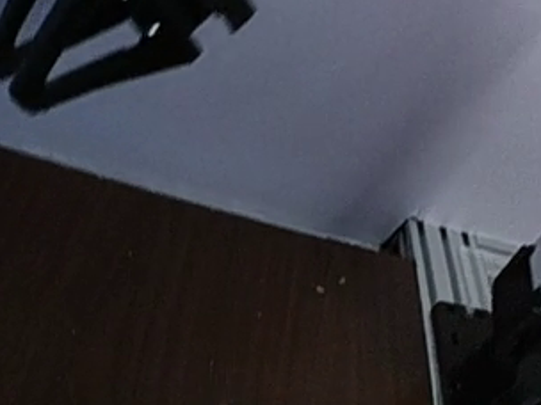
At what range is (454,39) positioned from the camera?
0.519 meters

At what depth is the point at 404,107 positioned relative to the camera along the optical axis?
568mm

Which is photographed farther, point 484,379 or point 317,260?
point 317,260

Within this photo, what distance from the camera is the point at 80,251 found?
1.583ft

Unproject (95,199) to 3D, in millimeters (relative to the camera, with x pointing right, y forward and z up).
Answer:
(-159, 528, 1)

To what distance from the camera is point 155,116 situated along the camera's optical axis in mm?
577

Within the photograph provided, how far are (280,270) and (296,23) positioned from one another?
222 mm

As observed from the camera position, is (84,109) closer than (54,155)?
Yes

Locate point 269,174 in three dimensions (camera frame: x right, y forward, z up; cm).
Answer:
(-0.1, 62.4, 2.9)

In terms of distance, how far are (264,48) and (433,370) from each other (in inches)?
12.90

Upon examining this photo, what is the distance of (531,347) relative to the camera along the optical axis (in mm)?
397

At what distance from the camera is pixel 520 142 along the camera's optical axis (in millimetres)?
593

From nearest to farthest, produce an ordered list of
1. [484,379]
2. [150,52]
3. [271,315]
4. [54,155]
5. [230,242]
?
[150,52], [484,379], [271,315], [230,242], [54,155]

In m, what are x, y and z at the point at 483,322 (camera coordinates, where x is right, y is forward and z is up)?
(0.211, 0.566, -0.121)

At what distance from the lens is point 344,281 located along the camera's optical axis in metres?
0.559

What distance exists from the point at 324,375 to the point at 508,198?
31.2cm

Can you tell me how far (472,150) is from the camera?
0.600 metres

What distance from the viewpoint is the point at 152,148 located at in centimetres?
60.3

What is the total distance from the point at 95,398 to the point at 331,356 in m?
0.199

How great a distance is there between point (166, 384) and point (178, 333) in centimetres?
4.8

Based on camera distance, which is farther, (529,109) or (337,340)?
(529,109)

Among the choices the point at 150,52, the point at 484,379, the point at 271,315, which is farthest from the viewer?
the point at 271,315

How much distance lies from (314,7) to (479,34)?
0.157 m
